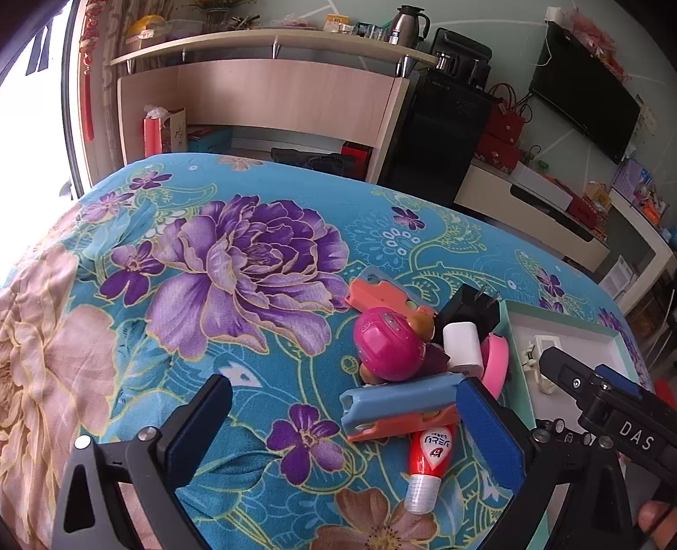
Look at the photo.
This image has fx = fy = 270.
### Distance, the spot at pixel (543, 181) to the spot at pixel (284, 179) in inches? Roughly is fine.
57 inches

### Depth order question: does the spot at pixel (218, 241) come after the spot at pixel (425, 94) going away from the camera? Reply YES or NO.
NO

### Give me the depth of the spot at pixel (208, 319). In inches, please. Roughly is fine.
7 inches

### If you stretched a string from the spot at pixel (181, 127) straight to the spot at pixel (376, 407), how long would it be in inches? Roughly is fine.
57 inches

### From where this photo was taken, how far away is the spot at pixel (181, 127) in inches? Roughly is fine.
40 inches

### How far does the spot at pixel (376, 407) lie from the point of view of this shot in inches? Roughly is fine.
5 inches

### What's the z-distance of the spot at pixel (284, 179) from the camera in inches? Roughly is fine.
14 inches

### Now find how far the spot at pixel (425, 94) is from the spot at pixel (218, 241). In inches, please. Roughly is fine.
43 inches

